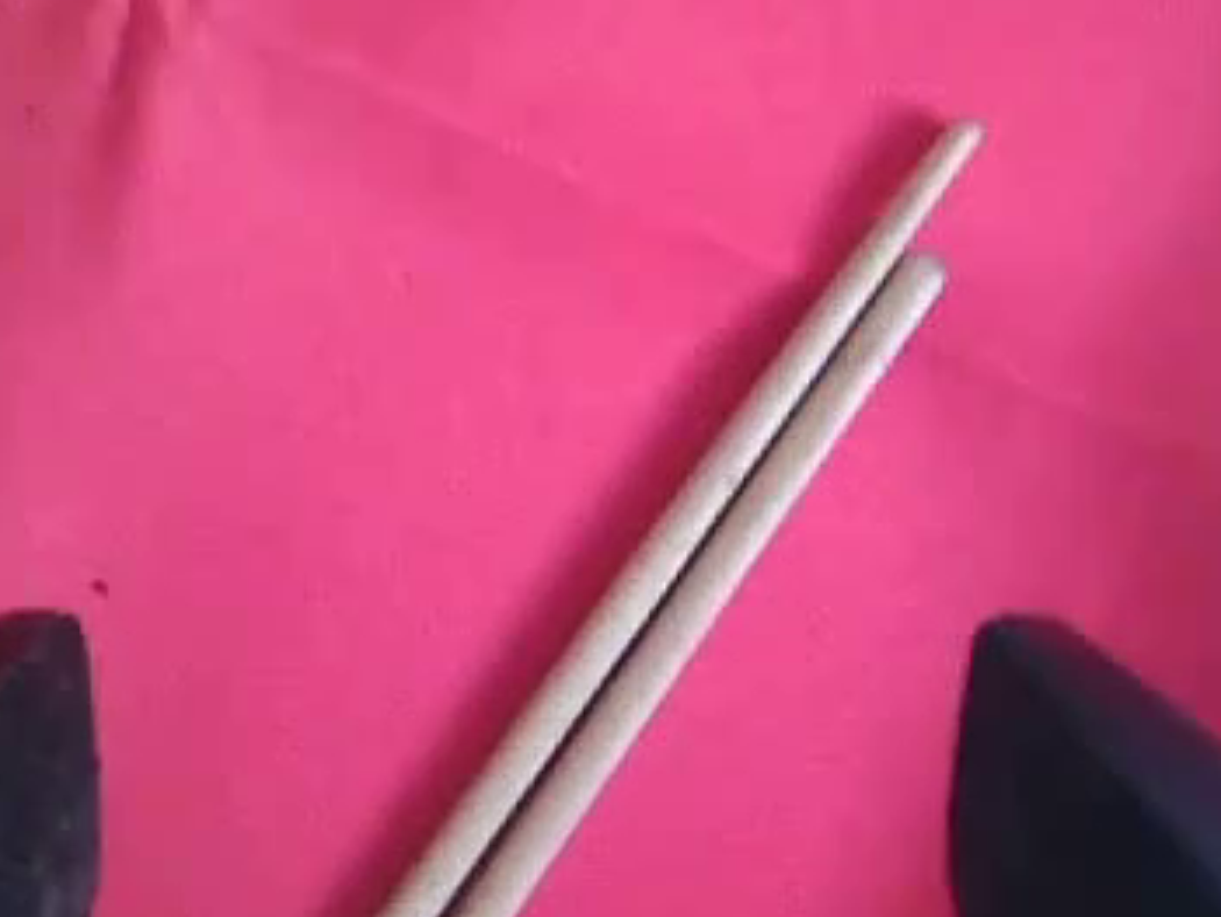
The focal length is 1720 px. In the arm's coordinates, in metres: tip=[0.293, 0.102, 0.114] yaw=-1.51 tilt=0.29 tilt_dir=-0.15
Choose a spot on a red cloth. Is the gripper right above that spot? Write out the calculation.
Red cloth: pixel (266, 5)
Spot straight below the gripper: (456, 430)
Gap right in the image: about -0.027 m
Gap up in the image: about 0.060 m
Image right, in the arm's axes = (cos(yaw), sin(yaw)) = (cos(-1.51), sin(-1.51)) = (0.061, -0.998)
Image up, in the arm's axes = (-sin(yaw), cos(yaw)) = (0.998, 0.061)
Move = gap right * image right + gap up * image up = -0.027 * (0.061, -0.998) + 0.060 * (0.998, 0.061) = (0.058, 0.031) m
Target = tip + move = (0.293, 0.102) + (0.058, 0.031) = (0.351, 0.133) m
Length of the move = sqrt(0.058^2 + 0.031^2) = 0.066 m
Lined up (within 0.02 m)? 0.066 >= 0.02, so no
